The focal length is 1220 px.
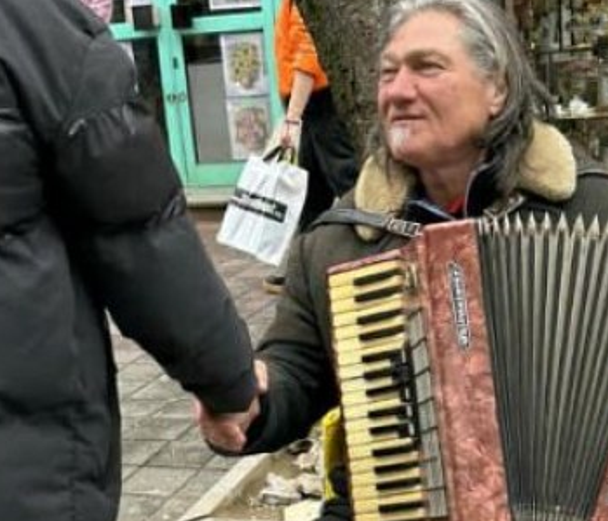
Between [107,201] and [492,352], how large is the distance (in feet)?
2.73

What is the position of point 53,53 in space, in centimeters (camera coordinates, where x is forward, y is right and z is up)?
(141, -29, 24)

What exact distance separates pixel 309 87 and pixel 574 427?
3.59m

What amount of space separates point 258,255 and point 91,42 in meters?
2.53

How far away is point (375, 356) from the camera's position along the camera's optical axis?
2075 mm

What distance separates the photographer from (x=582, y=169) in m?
2.33

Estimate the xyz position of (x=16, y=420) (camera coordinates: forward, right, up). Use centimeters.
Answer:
(146, -35, -19)

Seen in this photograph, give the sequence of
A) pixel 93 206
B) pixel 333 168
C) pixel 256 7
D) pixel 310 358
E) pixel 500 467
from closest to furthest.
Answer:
pixel 93 206, pixel 500 467, pixel 310 358, pixel 333 168, pixel 256 7

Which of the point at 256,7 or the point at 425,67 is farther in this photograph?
the point at 256,7

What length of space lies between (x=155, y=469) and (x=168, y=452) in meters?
0.17

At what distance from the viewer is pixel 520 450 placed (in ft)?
6.61

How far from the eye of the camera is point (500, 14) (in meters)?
2.37

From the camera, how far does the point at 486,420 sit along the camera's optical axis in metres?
2.02

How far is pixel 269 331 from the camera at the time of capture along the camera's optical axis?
8.00 ft

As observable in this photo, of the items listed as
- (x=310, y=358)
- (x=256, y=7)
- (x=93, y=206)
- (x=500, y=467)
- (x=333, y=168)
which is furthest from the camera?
(x=256, y=7)

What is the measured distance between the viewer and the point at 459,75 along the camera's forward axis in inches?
90.0

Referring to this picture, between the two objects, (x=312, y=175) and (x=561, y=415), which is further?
(x=312, y=175)

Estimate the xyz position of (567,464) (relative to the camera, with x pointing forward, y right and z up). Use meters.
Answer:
(2.00, 0.44, -0.34)

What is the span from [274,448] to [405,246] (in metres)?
0.47

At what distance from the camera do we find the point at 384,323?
2.07 metres

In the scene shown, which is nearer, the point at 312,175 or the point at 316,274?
the point at 316,274

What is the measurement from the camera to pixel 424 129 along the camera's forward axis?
229cm

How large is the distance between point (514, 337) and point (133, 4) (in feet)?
21.6
